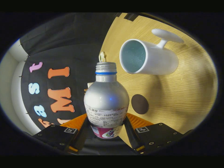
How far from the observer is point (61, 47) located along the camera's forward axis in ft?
1.82

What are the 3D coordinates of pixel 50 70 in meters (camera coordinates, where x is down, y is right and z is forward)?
(-0.157, -0.569, 0.533)

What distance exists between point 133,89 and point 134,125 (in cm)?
15.6

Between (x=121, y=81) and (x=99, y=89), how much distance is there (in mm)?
218

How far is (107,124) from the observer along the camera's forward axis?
8.9cm

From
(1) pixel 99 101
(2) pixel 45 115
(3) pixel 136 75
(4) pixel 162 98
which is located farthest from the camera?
(2) pixel 45 115

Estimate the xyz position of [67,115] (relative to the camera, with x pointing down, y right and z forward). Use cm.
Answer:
(34.6, -42.1, 59.1)

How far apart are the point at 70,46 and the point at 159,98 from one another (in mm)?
811

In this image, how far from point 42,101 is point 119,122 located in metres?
0.81

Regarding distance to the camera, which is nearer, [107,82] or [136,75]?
[107,82]

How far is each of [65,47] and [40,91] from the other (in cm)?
55.9

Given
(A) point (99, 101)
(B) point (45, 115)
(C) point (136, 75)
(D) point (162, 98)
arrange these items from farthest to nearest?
(B) point (45, 115) > (C) point (136, 75) > (D) point (162, 98) > (A) point (99, 101)

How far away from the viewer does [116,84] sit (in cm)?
9.5

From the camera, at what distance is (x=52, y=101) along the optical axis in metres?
0.54

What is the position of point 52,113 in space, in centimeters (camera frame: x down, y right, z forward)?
(33.1, -57.8, 53.4)

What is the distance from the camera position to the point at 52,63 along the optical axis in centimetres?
53.9

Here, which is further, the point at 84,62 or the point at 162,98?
the point at 84,62

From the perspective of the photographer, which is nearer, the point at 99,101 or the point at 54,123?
the point at 99,101

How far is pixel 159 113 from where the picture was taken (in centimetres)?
13.6

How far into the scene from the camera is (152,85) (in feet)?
0.52

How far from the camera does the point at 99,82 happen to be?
3.70 inches

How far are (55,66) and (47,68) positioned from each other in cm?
9.1

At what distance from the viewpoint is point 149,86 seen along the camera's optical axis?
167mm
